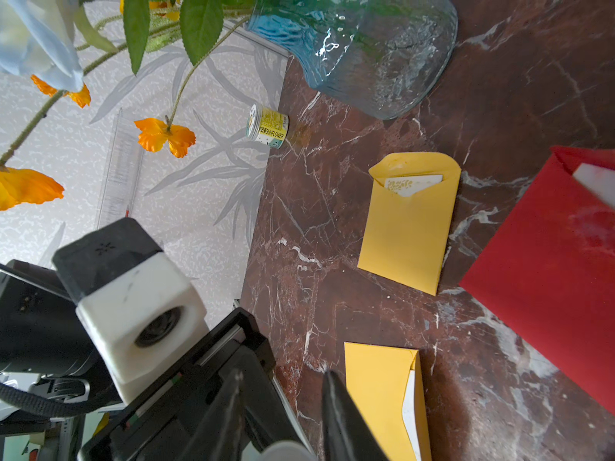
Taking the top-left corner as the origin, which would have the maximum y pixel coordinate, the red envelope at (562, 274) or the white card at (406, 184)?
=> The red envelope.
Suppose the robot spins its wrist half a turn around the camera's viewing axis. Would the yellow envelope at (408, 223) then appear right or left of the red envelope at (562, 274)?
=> Right.
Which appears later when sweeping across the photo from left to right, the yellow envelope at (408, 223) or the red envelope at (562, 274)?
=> The red envelope.
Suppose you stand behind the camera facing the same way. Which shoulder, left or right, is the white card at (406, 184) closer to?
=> Right.
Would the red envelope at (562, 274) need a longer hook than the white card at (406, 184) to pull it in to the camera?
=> No.
